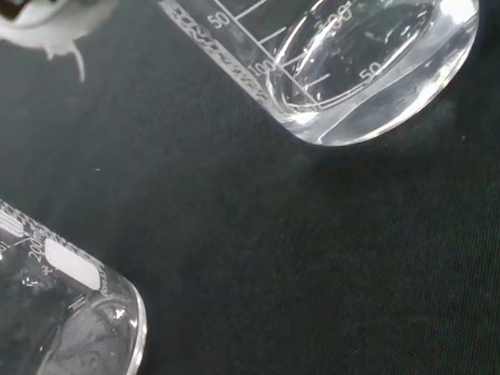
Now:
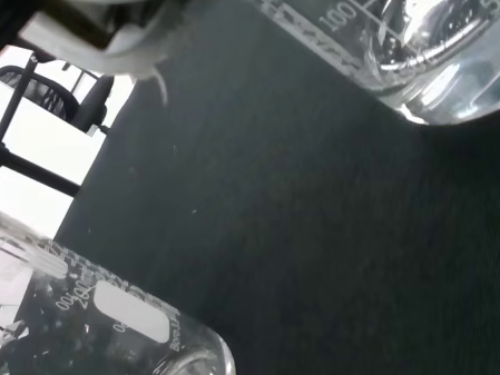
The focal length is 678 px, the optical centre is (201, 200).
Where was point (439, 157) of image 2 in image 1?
[314, 167]
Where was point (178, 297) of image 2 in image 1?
[85, 242]
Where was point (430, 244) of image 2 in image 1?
[303, 232]
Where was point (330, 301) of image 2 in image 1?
[225, 264]
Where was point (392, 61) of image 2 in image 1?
[294, 101]
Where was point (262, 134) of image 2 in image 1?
[164, 110]
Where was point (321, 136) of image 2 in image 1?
[220, 127]
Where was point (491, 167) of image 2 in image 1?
[349, 183]
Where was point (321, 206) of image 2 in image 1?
[219, 187]
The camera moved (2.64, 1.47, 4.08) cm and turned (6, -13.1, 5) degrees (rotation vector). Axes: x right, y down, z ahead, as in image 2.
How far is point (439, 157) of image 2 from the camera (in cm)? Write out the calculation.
Same point in image 1: (314, 167)
Lens distortion: small
With the camera's turn undone = (314, 167) rotated by (-6, 13.1, -5) degrees = (482, 221)
Disparity in y = 221 - 157 = 64 px
Pixels from centre = 221 - 200 = 21 px
Depth = (focal length * move down - pixels from centre * move ahead) / disparity = (678 * 1.47 - 21 * 4.08) / 64 = (996.66 - 85.68) / 64 = 910.98 / 64 = 14.2 cm
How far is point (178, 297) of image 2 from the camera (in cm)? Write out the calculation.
Same point in image 1: (85, 242)
Lens distortion: small
With the camera's turn undone = (85, 242) rotated by (-6, 13.1, -5) degrees = (248, 317)
Disparity in x = 248 - 178 = 70 px
Pixels from centre = 248 - 201 = 47 px
Depth = (focal length * move right - pixels from centre * move ahead) / disparity = (678 * 2.64 - 47 * 4.08) / 70 = (1789.92 - 191.76) / 70 = 1598.16 / 70 = 22.8 cm
